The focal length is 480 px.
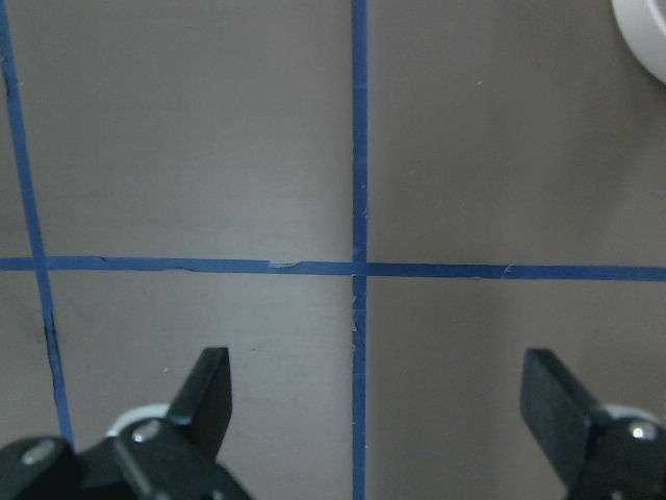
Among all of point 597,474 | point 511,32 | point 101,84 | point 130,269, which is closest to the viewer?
point 597,474

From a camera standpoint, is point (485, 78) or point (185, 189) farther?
point (185, 189)

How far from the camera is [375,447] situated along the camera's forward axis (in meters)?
0.357

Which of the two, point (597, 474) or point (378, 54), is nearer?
point (597, 474)

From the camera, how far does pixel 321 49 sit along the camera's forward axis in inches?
12.00

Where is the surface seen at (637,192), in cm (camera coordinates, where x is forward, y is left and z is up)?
(31.2, -19.5, 3.7)

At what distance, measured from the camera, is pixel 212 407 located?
0.114m

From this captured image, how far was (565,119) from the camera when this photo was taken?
309 mm

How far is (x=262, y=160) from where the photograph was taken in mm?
323

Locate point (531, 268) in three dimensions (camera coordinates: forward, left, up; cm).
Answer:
(32.6, -13.1, -1.3)

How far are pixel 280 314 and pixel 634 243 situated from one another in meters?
0.244

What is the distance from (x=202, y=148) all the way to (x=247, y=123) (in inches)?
1.40

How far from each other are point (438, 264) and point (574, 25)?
0.171 meters

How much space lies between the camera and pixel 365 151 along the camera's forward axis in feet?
1.035

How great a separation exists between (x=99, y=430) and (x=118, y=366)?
0.191ft

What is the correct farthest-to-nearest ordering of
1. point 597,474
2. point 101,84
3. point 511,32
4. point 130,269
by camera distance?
point 130,269, point 101,84, point 511,32, point 597,474

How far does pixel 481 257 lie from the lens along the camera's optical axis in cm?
32.7

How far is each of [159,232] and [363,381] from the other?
0.180 meters

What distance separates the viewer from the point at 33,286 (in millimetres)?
361

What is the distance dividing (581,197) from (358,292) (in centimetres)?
16.1

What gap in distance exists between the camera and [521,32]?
11.73 inches

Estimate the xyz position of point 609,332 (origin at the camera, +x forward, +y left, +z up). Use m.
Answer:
(0.327, -0.185, -0.057)

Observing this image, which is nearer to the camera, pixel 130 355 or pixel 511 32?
pixel 511 32
